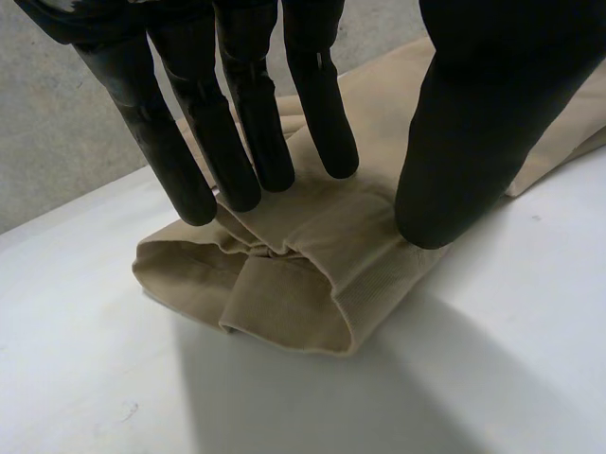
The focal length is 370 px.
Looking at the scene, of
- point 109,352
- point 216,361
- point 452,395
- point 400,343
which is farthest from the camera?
point 109,352

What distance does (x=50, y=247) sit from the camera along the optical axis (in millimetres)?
388

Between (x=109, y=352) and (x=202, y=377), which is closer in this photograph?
(x=202, y=377)

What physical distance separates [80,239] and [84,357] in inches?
8.80

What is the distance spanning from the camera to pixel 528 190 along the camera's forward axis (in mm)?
186

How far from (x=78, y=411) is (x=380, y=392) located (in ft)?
0.410

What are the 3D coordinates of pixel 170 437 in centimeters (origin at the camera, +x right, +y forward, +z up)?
(-4.6, 12.7, -7.1)

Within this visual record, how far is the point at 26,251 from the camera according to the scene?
41.1 cm

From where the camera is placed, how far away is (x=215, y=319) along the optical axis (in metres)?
0.173

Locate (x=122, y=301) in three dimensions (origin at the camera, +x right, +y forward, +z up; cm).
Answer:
(-10.9, 22.3, -4.3)

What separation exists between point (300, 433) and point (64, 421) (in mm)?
105

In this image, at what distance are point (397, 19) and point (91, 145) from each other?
0.624 meters

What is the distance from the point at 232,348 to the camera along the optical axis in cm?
15.5

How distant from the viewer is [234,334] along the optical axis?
16.2 cm

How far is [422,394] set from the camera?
11.3 cm

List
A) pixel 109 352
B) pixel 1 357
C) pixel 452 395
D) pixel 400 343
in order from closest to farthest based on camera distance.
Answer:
1. pixel 452 395
2. pixel 400 343
3. pixel 109 352
4. pixel 1 357

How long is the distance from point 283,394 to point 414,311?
5.7cm

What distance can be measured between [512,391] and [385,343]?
0.135ft

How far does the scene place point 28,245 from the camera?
1.409 feet

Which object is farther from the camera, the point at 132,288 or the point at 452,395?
the point at 132,288

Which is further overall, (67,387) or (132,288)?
(132,288)

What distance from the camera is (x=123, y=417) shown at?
0.142 metres

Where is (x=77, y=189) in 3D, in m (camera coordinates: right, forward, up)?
(-0.372, 0.606, 0.067)
